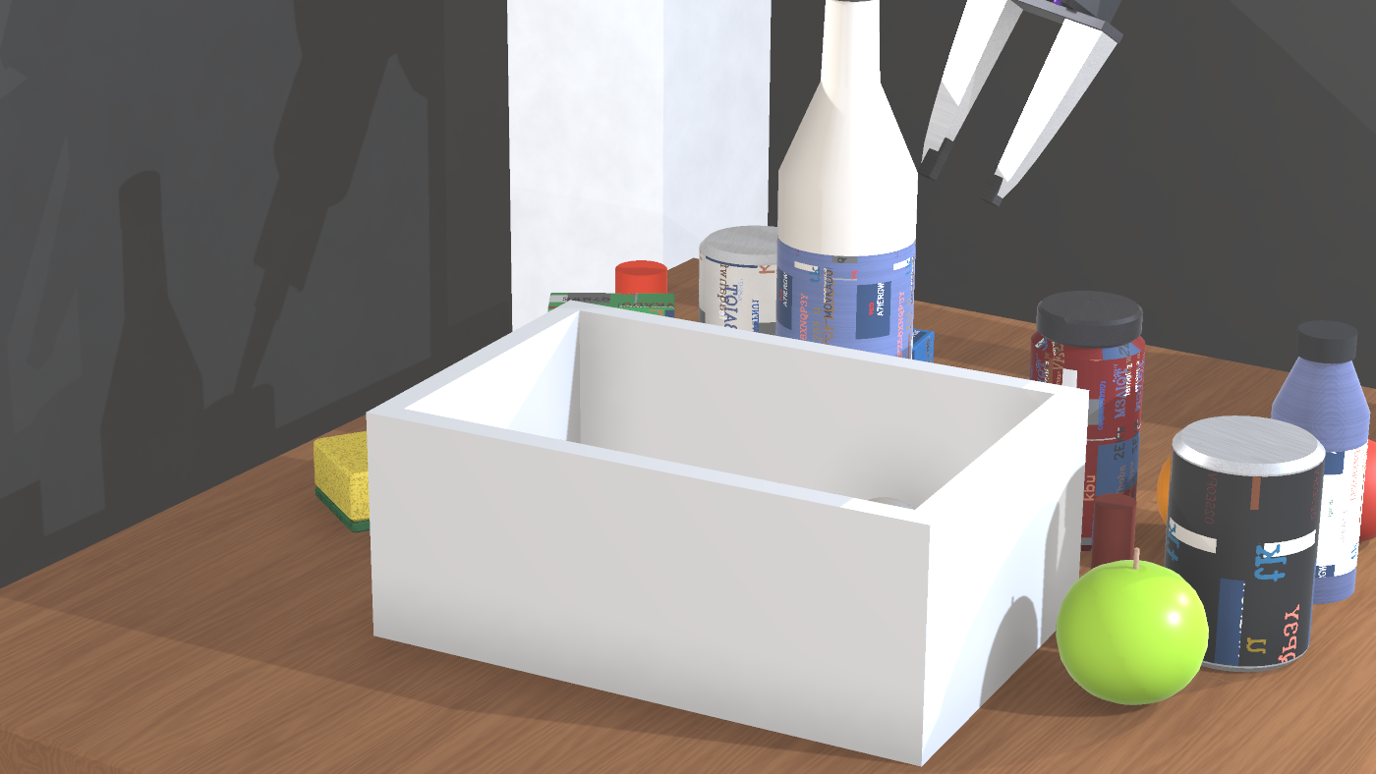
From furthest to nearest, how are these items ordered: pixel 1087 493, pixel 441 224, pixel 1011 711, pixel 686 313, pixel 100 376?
pixel 441 224
pixel 686 313
pixel 100 376
pixel 1087 493
pixel 1011 711

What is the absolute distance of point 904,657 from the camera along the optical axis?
1.348 meters

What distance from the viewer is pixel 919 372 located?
1514mm

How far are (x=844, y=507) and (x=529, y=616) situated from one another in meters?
0.189

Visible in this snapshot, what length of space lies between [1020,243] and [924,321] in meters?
0.161

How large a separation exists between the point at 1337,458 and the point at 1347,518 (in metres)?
0.035

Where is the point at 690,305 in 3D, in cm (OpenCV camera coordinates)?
(0.2, -5.4, 198.9)

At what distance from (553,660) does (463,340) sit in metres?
0.742

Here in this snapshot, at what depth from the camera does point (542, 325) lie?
1.577 metres

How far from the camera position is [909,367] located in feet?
4.977

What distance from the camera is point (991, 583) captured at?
1405 millimetres

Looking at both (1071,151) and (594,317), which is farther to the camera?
(1071,151)

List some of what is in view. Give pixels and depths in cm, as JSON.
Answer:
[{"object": "can", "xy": [1247, 535], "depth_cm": 142.9}]

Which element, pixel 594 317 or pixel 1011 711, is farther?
pixel 594 317

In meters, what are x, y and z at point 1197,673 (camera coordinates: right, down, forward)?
(0.250, 0.141, 1.456)

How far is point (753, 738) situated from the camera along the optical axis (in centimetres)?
138.8

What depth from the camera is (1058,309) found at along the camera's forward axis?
5.153 feet

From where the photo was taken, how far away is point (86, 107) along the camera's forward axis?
69.87 inches
